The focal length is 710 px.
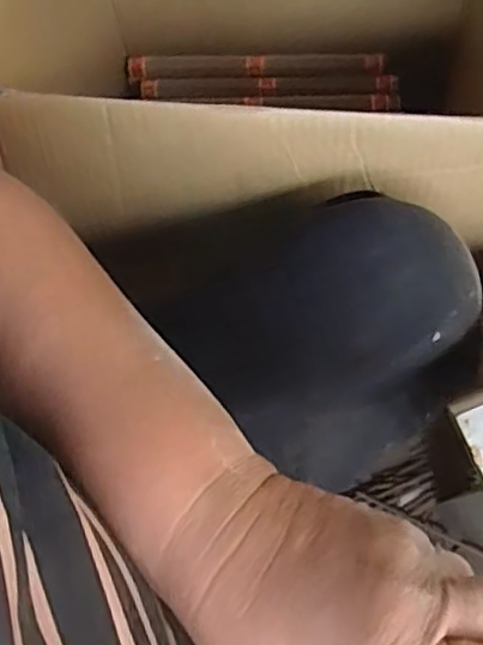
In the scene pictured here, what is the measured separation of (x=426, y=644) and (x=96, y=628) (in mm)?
91

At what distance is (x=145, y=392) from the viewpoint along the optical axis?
0.26 m

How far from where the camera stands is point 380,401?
0.42m

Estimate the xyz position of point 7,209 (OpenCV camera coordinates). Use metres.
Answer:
(-0.090, -0.046, 0.282)

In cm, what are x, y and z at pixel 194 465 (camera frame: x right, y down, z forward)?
(-1.5, 4.6, 24.7)

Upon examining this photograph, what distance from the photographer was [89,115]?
1.579 ft

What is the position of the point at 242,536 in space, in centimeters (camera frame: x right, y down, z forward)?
(0.1, 6.6, 23.4)

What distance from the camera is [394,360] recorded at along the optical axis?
409mm

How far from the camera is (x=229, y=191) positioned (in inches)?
20.51

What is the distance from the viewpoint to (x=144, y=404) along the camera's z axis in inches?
10.23

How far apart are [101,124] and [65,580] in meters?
0.35

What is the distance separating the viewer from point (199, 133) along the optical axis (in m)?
0.48

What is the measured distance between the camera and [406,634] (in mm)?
210

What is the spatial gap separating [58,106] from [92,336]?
0.890ft

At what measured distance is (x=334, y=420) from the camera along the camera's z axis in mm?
412
